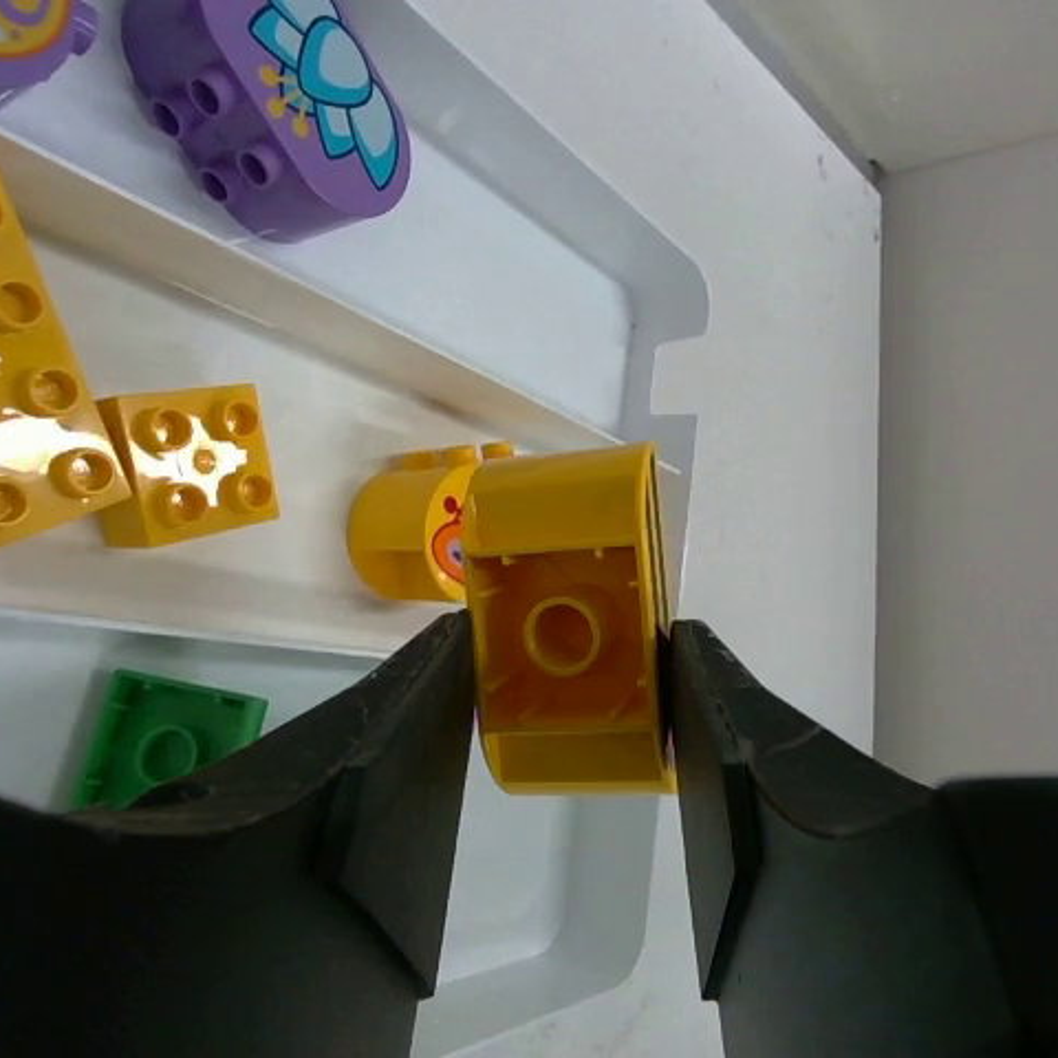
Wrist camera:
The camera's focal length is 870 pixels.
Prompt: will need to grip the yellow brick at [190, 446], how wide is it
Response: 3.1 cm.

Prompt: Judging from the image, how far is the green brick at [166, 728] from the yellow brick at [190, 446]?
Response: 6.0 cm.

